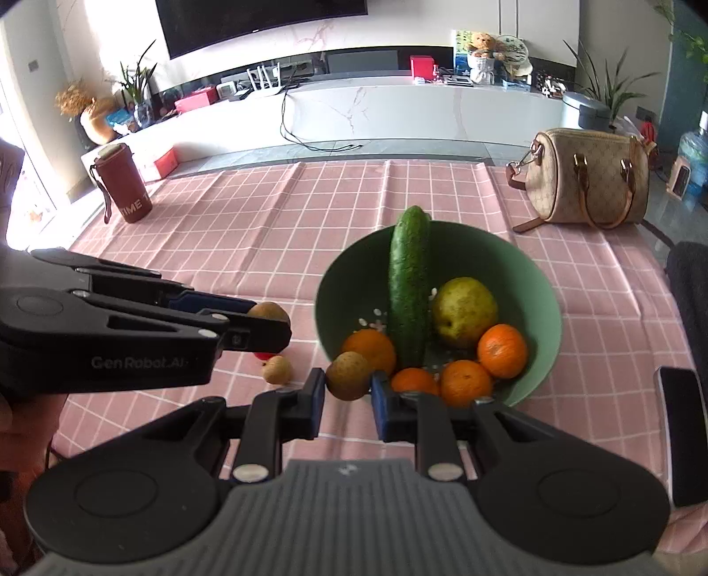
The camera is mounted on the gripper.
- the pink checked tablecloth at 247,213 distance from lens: 49.8 cm
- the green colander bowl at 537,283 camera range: 24.7 cm
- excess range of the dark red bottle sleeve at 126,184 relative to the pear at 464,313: 24.3 cm
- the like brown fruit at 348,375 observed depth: 13.3 cm
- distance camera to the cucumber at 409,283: 26.8 cm
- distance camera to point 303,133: 161.0 cm
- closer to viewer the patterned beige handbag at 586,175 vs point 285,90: the patterned beige handbag at 586,175
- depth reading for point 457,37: 125.8 cm
